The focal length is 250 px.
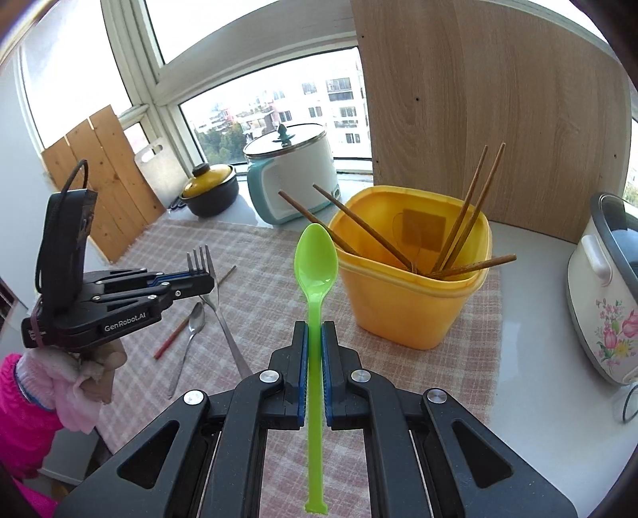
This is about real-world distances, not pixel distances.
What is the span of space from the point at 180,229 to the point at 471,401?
0.710 m

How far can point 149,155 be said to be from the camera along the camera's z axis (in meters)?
0.618

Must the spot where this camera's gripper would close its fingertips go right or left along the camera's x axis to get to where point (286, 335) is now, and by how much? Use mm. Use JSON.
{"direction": "left", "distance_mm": 39}

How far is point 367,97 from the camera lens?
0.348m

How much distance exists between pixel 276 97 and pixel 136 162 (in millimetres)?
486

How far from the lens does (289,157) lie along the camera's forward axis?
393mm

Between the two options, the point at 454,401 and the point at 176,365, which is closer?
the point at 454,401

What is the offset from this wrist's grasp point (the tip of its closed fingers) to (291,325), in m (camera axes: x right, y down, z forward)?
(-0.033, 0.045, 0.195)

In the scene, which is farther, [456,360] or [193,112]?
[193,112]

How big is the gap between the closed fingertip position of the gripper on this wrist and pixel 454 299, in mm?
107

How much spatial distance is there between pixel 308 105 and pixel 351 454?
677mm

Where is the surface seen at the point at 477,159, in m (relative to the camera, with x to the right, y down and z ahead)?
(0.276, -0.178, 0.320)

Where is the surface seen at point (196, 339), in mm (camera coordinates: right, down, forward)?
(-184, 117, 340)

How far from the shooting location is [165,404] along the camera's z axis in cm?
26.8

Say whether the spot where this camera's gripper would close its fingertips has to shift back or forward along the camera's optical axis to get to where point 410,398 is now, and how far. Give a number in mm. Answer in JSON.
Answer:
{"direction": "back", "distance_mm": 59}

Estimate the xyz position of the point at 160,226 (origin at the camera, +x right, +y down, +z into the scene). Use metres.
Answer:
(-0.476, -0.118, 0.642)

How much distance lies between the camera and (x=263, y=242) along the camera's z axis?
0.459 meters

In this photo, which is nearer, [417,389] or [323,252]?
[323,252]

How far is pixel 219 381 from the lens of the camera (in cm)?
28.5

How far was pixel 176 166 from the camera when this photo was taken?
723mm

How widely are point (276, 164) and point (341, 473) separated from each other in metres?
0.450

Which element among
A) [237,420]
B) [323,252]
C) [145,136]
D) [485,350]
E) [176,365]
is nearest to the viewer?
[237,420]

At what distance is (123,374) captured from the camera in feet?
1.024

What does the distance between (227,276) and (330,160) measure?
296mm

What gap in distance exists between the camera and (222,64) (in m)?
0.420

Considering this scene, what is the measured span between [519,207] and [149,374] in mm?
704

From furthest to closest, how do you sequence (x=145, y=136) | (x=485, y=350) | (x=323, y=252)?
(x=145, y=136) → (x=485, y=350) → (x=323, y=252)
